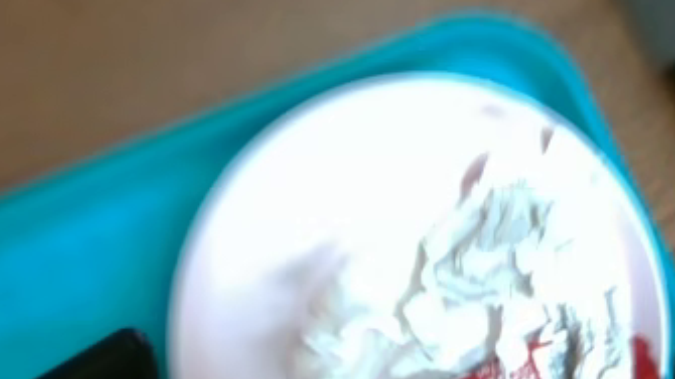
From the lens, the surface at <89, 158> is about 278 millimeters away.
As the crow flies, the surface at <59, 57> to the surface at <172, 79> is 47 millimeters.
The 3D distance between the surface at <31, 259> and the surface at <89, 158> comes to 44 millimeters.
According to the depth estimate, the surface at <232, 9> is 284 millimeters from the camera.
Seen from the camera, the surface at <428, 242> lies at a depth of 269 millimeters.
